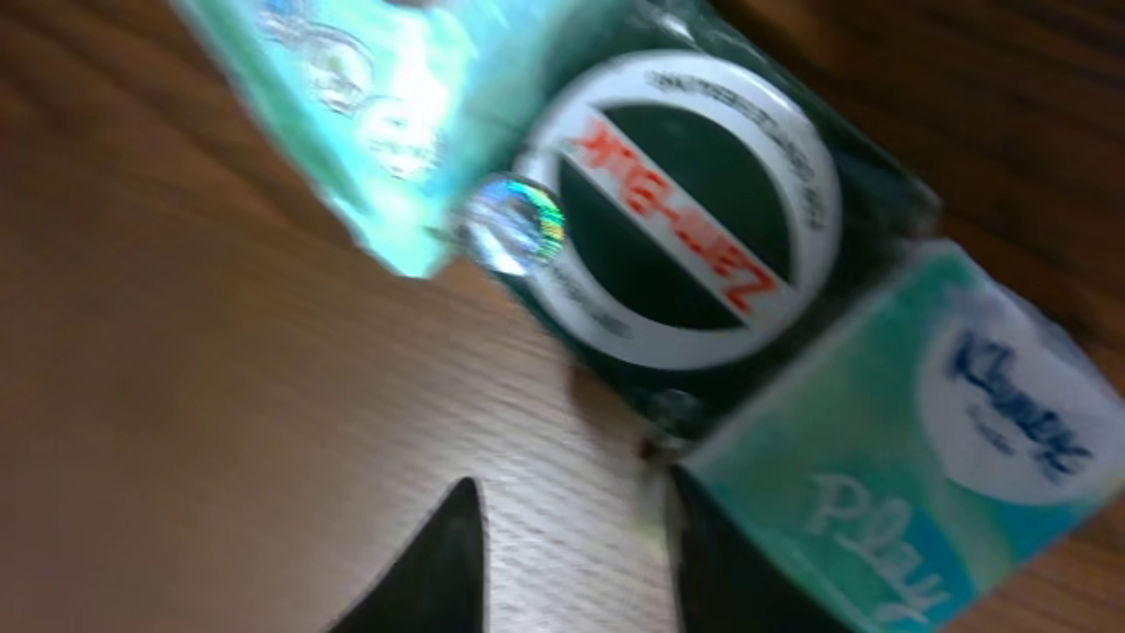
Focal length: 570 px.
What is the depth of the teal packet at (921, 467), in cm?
8.6
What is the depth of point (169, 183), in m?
0.14
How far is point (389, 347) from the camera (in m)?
0.14
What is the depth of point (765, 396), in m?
0.10
